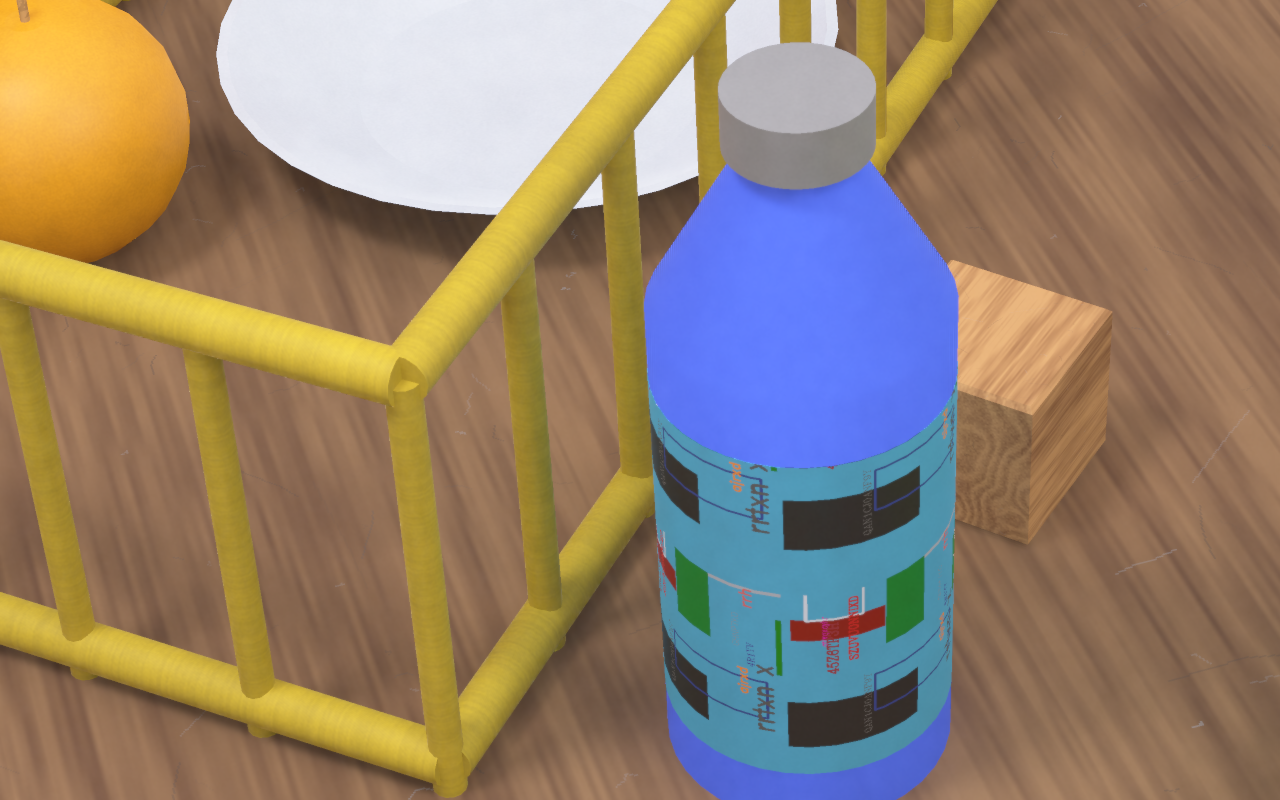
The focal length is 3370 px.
[request] The bottle @ column 804, row 451 further away than the block @ column 1024, row 399? (Y/N)
[reply] N
[request] How far back from the lens is the plate @ column 457, row 89?
[reply] about 0.93 m
[request] Which sits closer to the camera, the spot at column 396, row 727 or the spot at column 741, row 16, in this frame?
[reply] the spot at column 396, row 727
